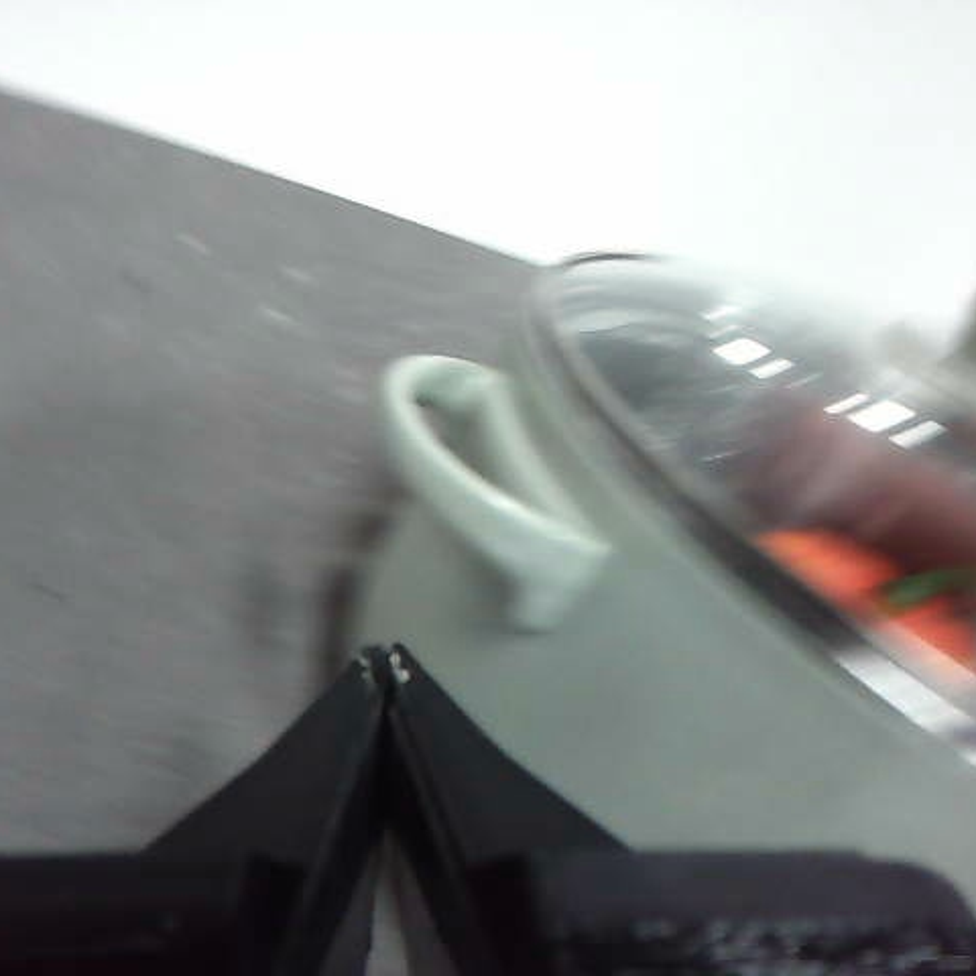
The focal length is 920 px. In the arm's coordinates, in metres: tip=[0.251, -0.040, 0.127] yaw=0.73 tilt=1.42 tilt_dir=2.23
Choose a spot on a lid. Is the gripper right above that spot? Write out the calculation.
Lid: pixel (848, 466)
Going straight down, the gripper lands: below the image
Error right in the image ~ 0.152 m
Error up in the image ~ 0.152 m
Image right, in the arm's axes = (cos(yaw), sin(yaw)) = (cos(0.73), sin(0.73)) = (0.745, 0.667)
Image up, in the arm's axes = (-sin(yaw), cos(yaw)) = (-0.667, 0.745)
Move = error right * image right + error up * image up = 0.152 * (0.745, 0.667) + 0.152 * (-0.667, 0.745) = (0.012, 0.215) m
Target = tip + move = (0.251, -0.040) + (0.012, 0.215) = (0.263, 0.175) m
Distance to move = sqrt(0.012**2 + 0.215**2) = 0.215 m
Lined up (within 0.02 m)? 0.215 >= 0.02, so no
